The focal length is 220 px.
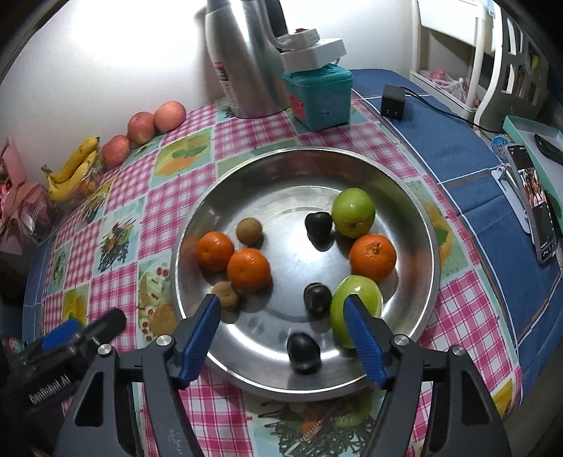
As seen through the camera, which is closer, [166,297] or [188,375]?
[188,375]

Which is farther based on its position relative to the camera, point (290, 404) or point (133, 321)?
point (133, 321)

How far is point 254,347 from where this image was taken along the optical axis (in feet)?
0.529

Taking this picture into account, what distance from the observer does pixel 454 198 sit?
18.6cm

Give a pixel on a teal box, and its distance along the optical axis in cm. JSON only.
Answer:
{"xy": [320, 95], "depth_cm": 21.8}

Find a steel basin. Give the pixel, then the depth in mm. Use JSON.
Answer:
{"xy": [306, 155], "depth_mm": 213}

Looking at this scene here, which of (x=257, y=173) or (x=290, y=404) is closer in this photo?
(x=290, y=404)

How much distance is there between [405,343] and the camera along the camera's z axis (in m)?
0.067

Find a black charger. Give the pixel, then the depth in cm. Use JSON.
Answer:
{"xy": [393, 102], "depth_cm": 23.9}

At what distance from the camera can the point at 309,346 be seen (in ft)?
0.434

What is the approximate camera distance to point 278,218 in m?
0.217

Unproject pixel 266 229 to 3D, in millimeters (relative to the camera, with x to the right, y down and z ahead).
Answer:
(-14, -12, 213)

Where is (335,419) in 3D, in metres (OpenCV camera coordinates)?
(0.040, 0.131, 0.115)

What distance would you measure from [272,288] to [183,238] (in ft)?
0.314

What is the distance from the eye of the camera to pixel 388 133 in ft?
0.820

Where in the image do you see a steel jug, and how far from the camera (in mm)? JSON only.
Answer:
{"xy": [246, 60], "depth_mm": 231}

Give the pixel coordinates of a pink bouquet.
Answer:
(21, 207)

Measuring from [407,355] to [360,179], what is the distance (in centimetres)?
17.7

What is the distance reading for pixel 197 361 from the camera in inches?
2.89

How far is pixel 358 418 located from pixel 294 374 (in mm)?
63

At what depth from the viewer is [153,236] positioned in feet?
0.797

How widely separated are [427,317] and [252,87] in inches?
14.27

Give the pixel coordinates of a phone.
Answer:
[535, 207]
